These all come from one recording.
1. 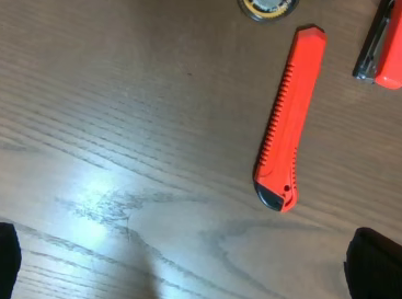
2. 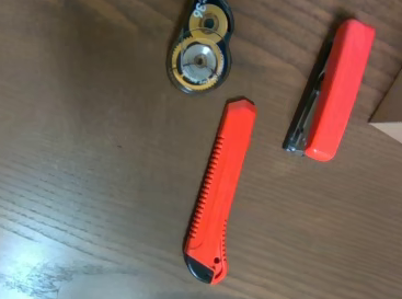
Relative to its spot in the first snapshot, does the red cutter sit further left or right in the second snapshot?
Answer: left
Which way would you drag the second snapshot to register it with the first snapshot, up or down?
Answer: up
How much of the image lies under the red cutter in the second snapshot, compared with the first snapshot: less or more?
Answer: less
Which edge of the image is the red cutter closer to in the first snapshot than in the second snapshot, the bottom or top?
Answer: top
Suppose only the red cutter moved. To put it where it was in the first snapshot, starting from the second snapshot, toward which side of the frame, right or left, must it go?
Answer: right
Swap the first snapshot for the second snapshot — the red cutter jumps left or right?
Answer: left
